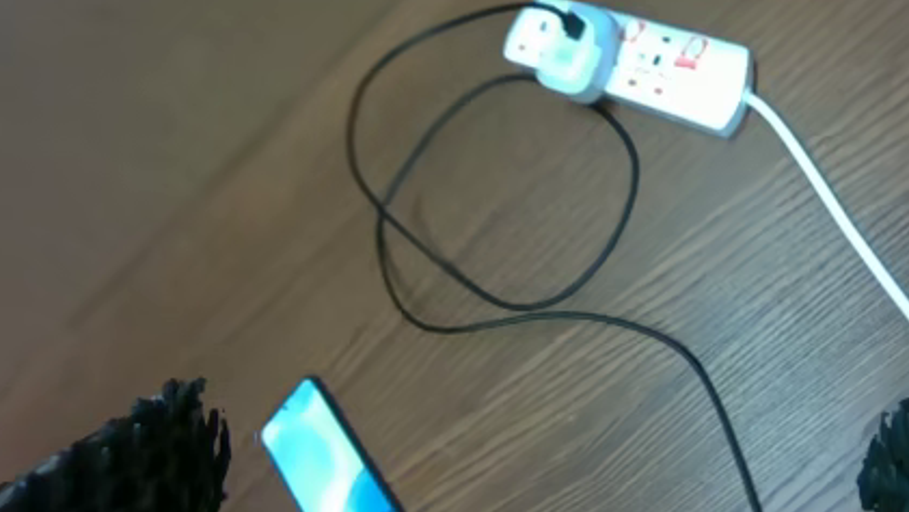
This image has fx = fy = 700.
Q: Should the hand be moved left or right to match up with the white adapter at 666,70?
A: The white adapter at 666,70? right.
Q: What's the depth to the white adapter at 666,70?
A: It's roughly 20.5 in from the lens.
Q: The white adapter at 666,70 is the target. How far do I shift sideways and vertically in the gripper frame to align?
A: Move 2.9 in right and 2.9 in down.
